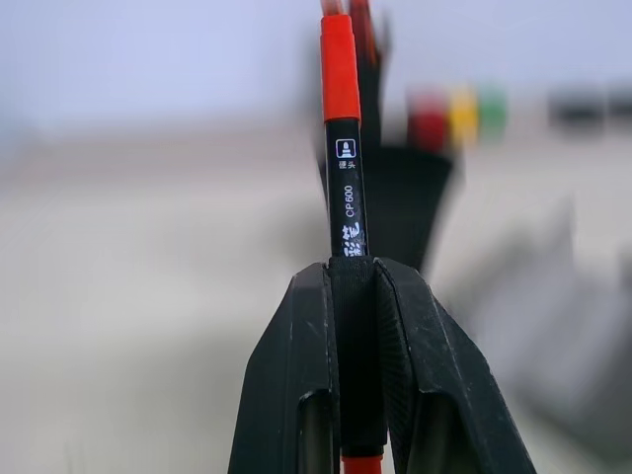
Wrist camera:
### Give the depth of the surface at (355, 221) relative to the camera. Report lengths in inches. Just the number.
4

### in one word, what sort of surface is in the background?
tabletop

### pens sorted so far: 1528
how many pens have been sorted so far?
1528 pens

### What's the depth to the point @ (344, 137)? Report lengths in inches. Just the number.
4

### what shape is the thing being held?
long, thin and straight

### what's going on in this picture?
a black gripper is holding a black and red marker upright, with a blurry pale surface and some dark and colourful things behind it.

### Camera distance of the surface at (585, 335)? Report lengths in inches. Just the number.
10

